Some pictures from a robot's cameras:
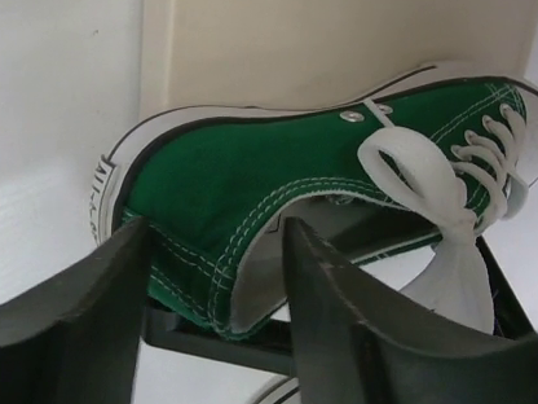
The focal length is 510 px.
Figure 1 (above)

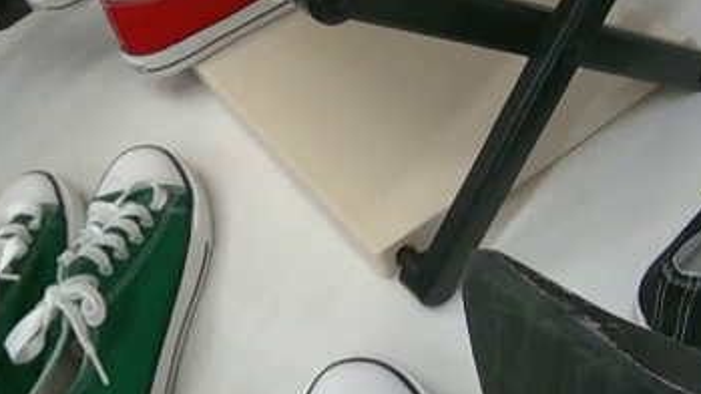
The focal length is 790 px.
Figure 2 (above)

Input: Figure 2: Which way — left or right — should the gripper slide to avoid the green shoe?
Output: Right
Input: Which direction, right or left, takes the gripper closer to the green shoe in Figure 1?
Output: Right
